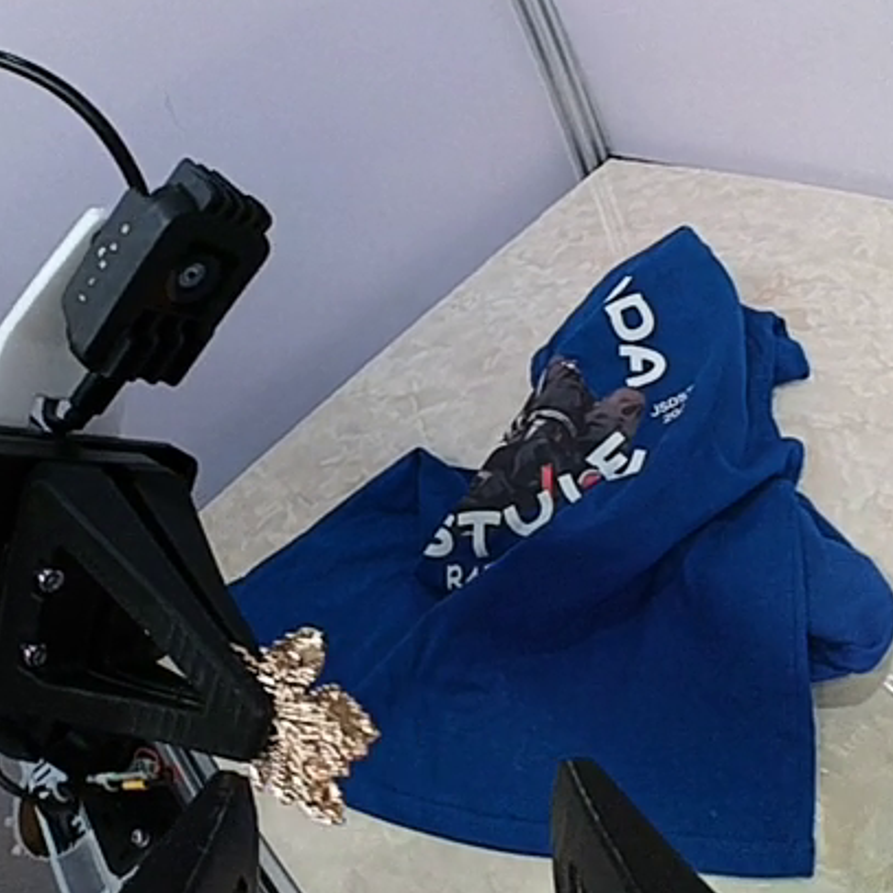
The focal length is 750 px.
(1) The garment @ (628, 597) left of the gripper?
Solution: no
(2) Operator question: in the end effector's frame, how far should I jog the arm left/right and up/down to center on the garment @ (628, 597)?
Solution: You'd move 13.1 centimeters right and 16.6 centimeters down.
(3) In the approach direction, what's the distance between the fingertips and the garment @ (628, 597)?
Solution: Estimated 24.4 centimeters.
